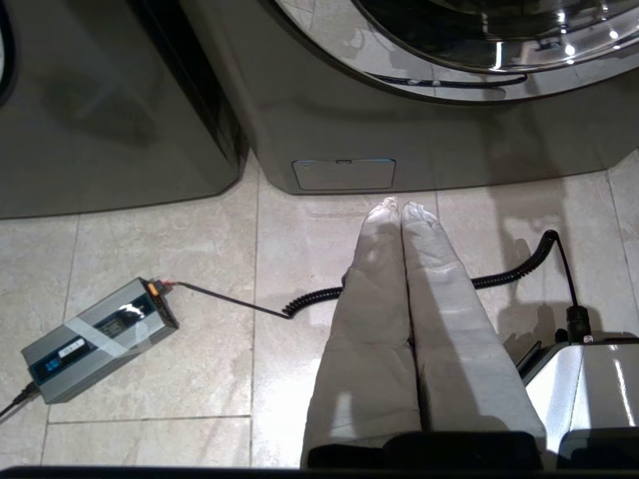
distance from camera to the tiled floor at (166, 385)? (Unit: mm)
738
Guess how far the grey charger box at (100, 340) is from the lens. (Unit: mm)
718
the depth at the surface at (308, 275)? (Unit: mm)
769
